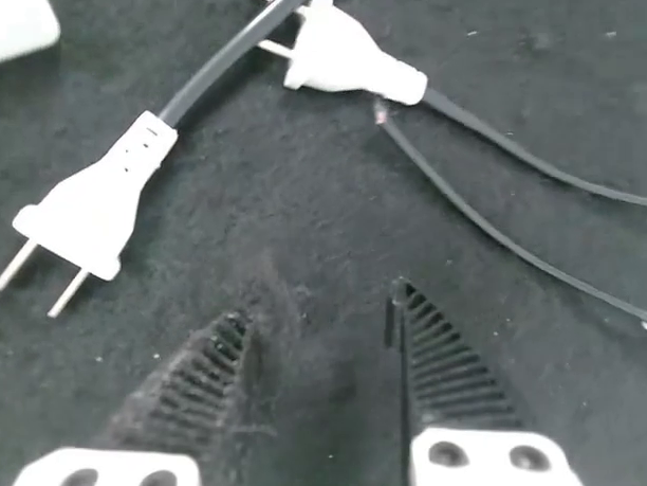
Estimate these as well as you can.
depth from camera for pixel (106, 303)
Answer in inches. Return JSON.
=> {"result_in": 4.8}
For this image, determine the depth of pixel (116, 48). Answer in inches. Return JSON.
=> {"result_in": 4.6}
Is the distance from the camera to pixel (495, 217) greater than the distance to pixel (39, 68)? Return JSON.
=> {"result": true}
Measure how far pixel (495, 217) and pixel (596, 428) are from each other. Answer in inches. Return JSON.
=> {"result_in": 3.7}
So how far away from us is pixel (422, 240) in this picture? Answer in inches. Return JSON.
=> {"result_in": 5.9}
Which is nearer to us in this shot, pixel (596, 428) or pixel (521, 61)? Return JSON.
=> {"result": "pixel (521, 61)"}
